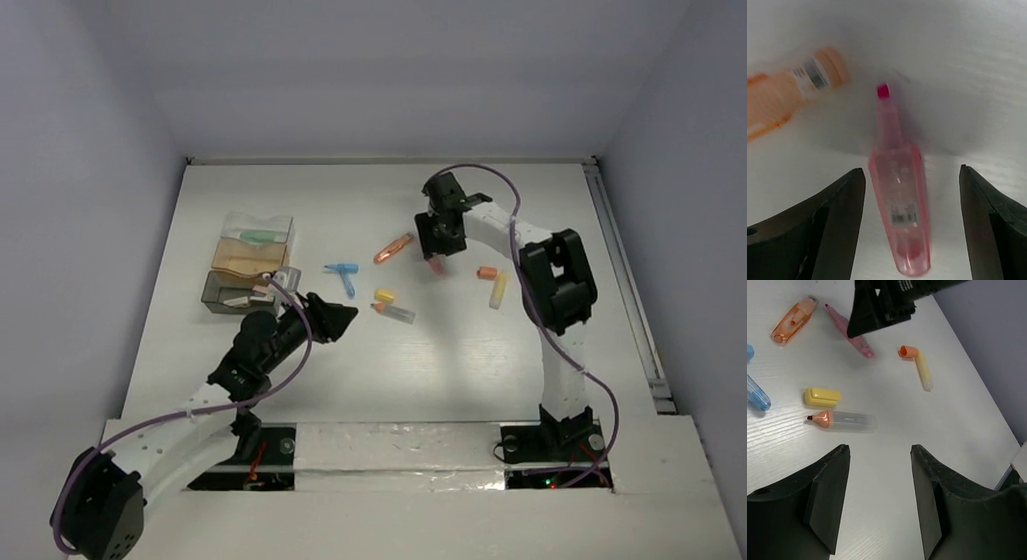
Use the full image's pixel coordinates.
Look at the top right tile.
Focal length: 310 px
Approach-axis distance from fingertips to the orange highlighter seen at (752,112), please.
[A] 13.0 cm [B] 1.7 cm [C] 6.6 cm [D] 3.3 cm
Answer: B
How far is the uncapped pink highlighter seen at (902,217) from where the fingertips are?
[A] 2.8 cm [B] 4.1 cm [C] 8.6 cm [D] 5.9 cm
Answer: A
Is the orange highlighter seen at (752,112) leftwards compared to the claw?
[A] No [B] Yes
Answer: B
